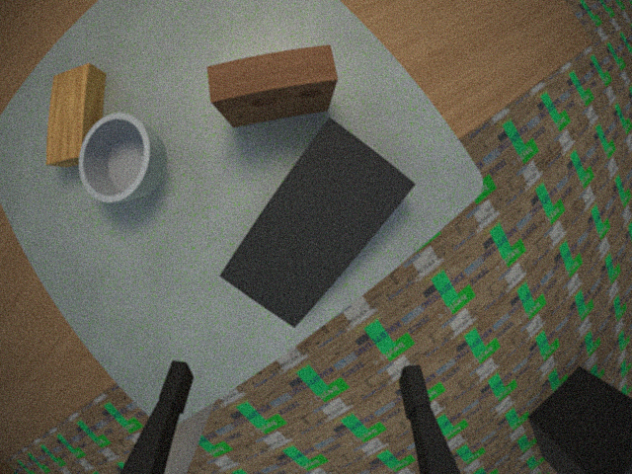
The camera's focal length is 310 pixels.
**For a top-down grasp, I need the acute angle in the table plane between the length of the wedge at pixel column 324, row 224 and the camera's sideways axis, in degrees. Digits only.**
54

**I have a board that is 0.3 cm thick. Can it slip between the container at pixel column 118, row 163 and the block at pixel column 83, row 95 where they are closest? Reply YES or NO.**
YES

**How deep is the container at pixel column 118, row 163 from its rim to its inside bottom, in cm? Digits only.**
3.5

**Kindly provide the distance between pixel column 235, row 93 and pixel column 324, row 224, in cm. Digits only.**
11.3

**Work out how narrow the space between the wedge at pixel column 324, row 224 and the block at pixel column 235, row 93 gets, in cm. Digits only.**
1.5

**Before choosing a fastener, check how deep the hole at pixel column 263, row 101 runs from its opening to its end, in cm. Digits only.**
0.4

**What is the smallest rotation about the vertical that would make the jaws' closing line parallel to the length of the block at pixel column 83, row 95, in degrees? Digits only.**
87

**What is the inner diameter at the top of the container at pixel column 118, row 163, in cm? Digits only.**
6.1

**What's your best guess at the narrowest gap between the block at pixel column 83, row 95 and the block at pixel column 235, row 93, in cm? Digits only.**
12.8

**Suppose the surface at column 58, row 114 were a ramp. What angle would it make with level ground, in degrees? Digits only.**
0

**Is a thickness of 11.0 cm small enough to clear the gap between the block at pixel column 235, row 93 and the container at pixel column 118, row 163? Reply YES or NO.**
NO

